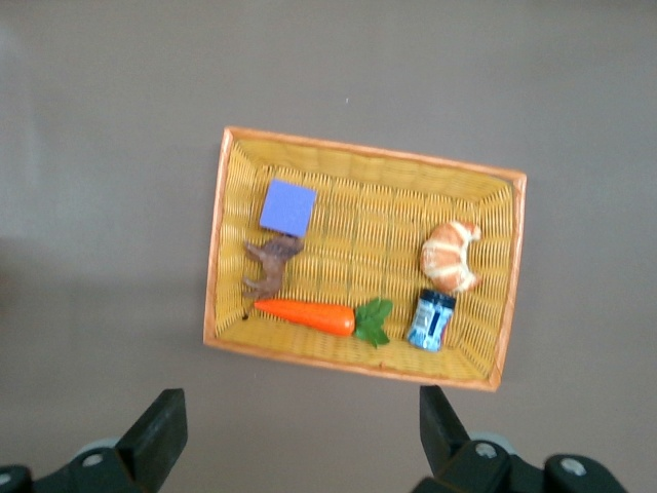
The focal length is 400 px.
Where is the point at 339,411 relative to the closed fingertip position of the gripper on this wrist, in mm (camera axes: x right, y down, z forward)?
(23, 176, 407)

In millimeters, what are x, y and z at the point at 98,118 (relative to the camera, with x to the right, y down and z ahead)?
(-336, -187, 568)

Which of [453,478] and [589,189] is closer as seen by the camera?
[453,478]

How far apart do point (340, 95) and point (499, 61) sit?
233 mm

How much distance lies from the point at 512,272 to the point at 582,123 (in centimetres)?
25.2

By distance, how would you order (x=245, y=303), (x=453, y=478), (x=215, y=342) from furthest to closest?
(x=245, y=303) → (x=215, y=342) → (x=453, y=478)

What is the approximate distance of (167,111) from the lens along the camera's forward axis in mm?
568

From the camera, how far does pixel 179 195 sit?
570 millimetres

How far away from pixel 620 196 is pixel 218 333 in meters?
0.596

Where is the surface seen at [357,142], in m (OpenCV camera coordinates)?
(0.039, -0.151, 0.568)

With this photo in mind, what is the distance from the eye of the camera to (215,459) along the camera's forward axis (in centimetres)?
57.2

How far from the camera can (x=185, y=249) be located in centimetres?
57.1

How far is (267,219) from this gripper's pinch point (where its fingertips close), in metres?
0.359

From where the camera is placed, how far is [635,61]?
0.562m

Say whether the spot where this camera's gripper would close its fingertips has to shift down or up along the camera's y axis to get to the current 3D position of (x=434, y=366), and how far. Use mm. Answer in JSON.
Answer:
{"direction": "down", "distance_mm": 99}

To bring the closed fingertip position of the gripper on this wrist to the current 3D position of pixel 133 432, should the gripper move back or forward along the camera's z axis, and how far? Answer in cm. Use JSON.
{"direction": "back", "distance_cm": 4.7}

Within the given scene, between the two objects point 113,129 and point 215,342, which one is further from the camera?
point 113,129

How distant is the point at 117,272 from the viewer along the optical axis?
572 millimetres

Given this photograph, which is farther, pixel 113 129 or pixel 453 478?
pixel 113 129

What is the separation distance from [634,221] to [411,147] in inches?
13.40

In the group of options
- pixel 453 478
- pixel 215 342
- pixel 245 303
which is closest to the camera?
pixel 453 478

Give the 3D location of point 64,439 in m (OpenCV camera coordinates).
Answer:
(-0.389, 0.278, 0.573)

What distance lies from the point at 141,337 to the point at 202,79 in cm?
38.2

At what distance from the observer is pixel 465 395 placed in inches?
22.55

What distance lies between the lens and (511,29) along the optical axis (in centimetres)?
56.3

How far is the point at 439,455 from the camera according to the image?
0.396 feet

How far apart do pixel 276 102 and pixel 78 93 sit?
0.287 meters
